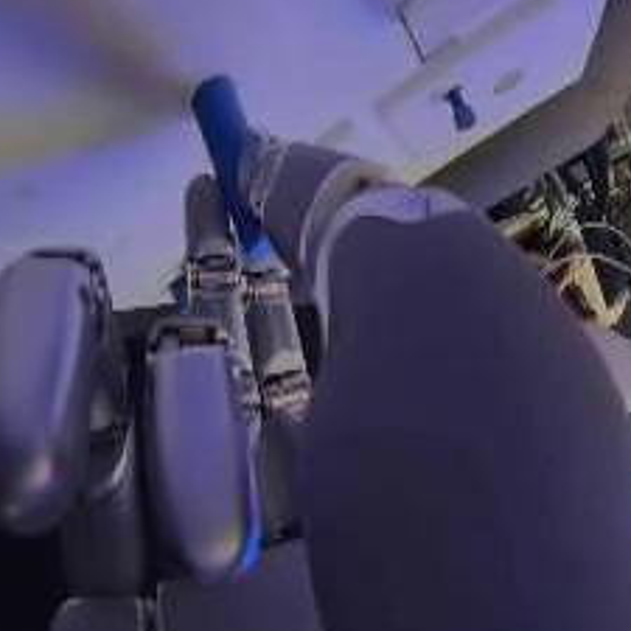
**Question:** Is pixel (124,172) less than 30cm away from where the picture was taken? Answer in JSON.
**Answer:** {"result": true}

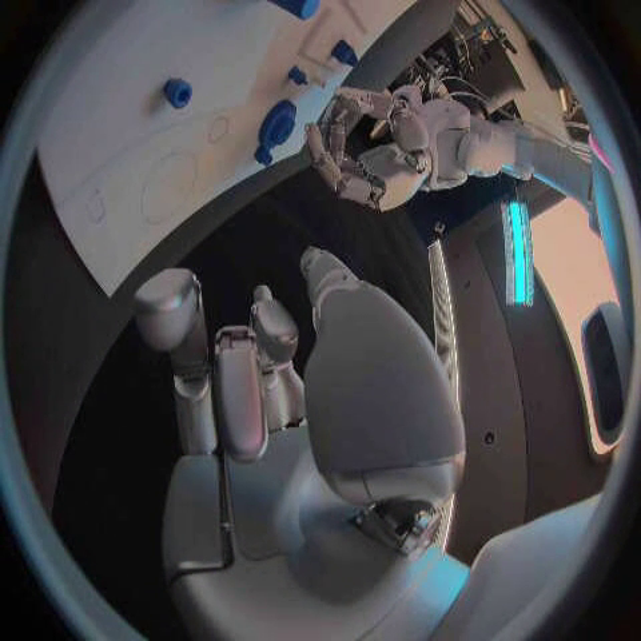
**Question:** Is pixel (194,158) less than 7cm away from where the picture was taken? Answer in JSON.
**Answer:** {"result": false}

